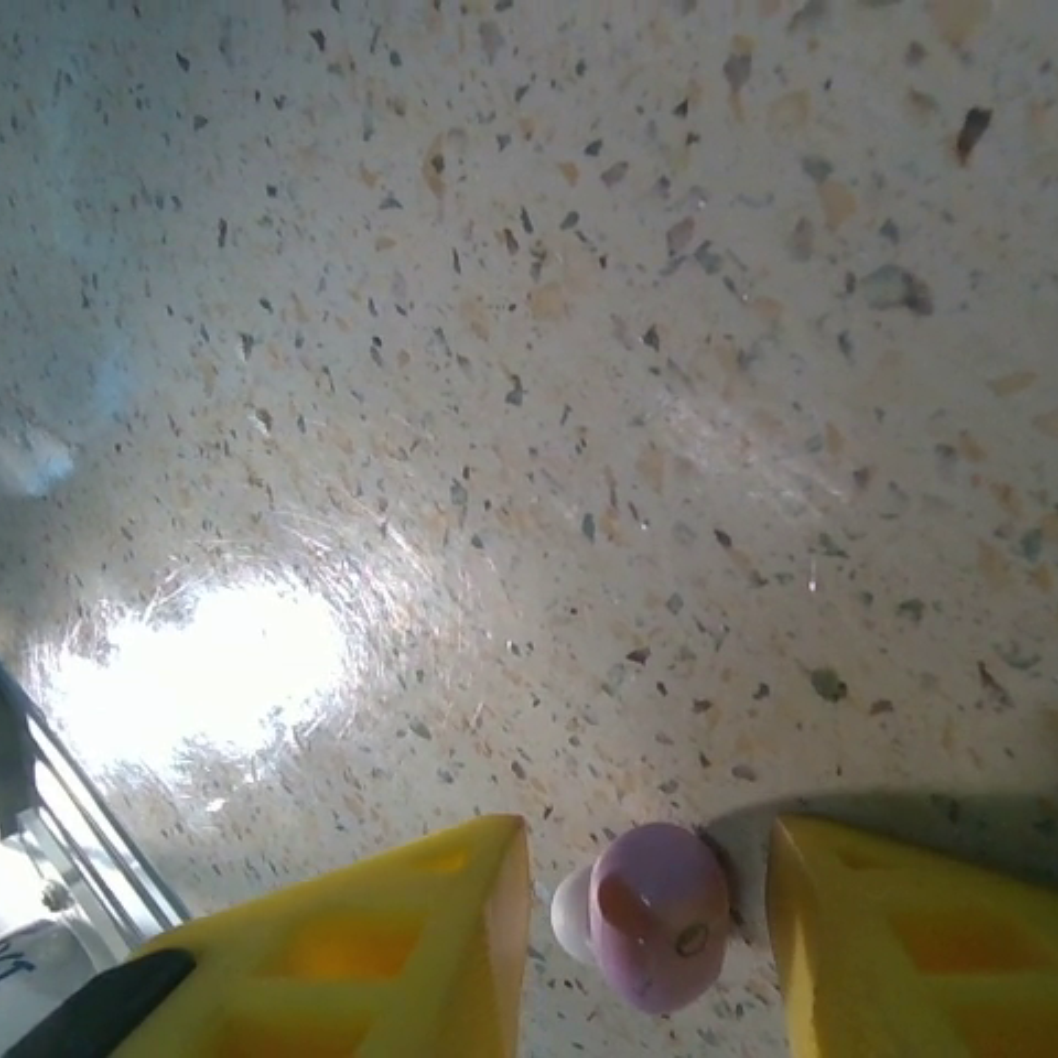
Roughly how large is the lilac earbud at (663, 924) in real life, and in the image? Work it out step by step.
True size ≈ 1.8 cm
Endpoints: (598, 859), (715, 976)
Size in the image = sqrt((715 - 598)^2 + (976 - 859)^2) = 165 px
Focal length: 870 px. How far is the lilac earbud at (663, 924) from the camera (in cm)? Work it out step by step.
Depth = focal length * true size / size in the image = 870 * 1.8 / 165 = 9.5 cm
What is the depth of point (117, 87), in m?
0.13
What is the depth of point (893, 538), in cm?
7.4
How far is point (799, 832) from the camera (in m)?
0.08
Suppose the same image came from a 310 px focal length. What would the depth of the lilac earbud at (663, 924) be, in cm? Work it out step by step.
Depth = focal length * true size / size in the image = 310 * 1.8 / 165 = 3.4 cm
